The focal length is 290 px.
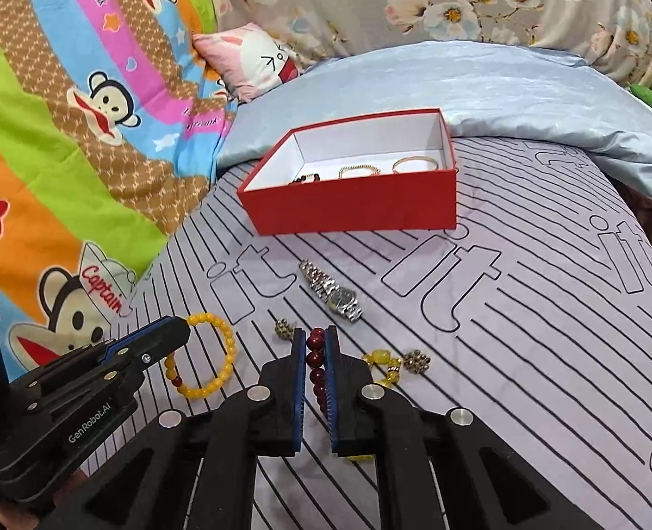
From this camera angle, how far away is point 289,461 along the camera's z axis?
16.0 centimetres

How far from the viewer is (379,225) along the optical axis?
0.282m

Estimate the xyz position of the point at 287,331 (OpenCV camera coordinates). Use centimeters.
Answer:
(-3.1, 5.4, 22.7)

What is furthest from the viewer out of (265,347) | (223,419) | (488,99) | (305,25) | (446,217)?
(305,25)

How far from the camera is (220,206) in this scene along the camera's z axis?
17.09 inches

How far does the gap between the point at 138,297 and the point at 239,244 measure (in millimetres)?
167

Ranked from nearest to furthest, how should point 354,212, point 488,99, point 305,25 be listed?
1. point 354,212
2. point 488,99
3. point 305,25

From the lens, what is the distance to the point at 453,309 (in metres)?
0.204

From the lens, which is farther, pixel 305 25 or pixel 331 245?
pixel 305 25

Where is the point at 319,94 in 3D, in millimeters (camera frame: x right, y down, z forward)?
(-13, -435, 639)

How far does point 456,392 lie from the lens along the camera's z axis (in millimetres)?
163

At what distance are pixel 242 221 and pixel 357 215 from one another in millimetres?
176

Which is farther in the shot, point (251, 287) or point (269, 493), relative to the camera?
point (251, 287)

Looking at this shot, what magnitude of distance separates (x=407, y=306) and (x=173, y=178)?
1.683 ft

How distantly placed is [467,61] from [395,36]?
0.366 metres

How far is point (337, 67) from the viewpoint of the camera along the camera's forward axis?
0.862m

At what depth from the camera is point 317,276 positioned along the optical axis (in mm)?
263

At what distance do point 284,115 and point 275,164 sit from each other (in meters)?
0.274

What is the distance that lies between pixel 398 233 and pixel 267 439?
24.2cm

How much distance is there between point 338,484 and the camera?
0.142 metres

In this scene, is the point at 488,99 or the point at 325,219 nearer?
the point at 325,219

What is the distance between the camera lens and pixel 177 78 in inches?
24.83

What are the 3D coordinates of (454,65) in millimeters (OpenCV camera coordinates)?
(373, -571, 615)
